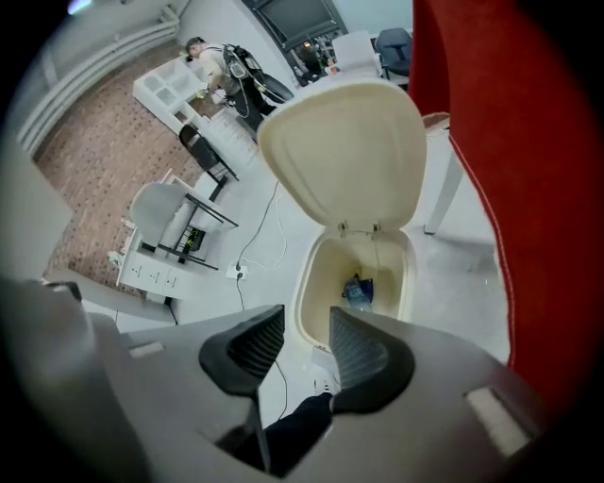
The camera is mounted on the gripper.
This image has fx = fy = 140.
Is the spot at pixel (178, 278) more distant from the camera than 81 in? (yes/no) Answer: no
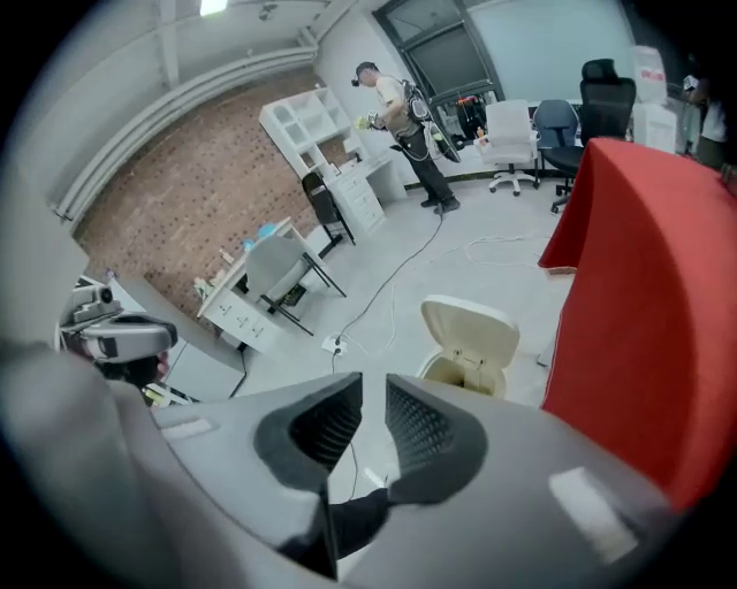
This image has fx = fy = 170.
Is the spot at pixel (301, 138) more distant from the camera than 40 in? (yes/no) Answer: yes
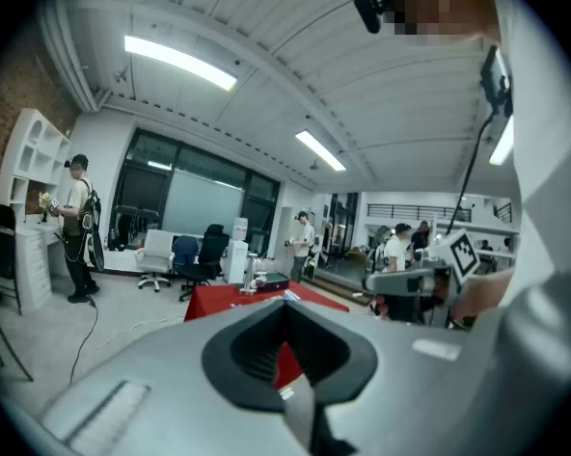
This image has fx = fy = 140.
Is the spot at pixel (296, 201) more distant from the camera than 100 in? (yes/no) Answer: yes
